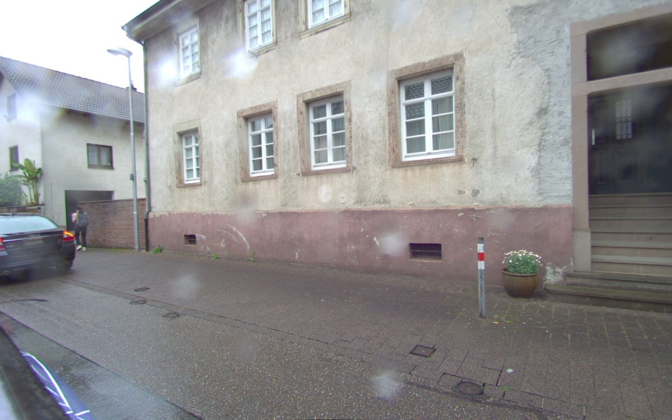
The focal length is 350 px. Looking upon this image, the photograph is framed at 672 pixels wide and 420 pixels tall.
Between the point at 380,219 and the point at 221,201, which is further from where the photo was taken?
the point at 221,201

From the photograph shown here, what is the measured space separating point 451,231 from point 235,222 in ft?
17.5

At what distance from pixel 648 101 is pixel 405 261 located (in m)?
4.73

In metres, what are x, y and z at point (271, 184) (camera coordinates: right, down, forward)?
(-1.37, -0.54, 8.08)

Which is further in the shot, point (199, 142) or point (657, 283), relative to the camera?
point (199, 142)

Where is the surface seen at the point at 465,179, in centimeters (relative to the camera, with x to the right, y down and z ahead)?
(218, -46, 565)

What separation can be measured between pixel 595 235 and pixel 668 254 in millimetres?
956

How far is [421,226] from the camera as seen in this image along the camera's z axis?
5.98 meters

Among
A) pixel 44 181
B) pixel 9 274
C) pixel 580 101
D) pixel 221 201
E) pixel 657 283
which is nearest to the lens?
pixel 657 283

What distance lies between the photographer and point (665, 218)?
512 cm

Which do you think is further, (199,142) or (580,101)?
(199,142)

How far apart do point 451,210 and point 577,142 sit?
192 centimetres

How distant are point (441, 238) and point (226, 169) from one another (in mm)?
5722

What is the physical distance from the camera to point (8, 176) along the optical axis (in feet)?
65.0

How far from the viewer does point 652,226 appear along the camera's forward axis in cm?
517

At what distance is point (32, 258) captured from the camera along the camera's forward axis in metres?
7.02

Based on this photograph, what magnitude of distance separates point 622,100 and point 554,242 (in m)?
3.17

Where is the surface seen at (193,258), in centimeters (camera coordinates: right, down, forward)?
(-380, 133, 964)

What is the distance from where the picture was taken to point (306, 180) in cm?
754

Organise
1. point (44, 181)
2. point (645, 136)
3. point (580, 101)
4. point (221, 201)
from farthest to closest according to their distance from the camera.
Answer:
point (44, 181)
point (221, 201)
point (645, 136)
point (580, 101)

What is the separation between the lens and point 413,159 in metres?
6.10

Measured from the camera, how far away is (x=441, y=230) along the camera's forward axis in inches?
228

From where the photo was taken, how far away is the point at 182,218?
1009 cm
